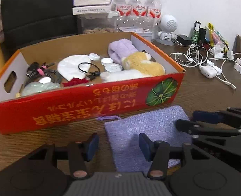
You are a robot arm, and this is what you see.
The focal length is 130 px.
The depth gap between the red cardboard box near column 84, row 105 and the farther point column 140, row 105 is 4 centimeters.
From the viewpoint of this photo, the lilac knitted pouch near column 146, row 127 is 19 centimeters away.
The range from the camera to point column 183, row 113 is 21 centimeters.
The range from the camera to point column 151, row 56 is 27 centimeters.
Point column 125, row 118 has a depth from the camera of 20 centimeters.
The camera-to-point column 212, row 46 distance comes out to 51 centimeters.
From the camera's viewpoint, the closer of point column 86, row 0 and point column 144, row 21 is point column 86, row 0.
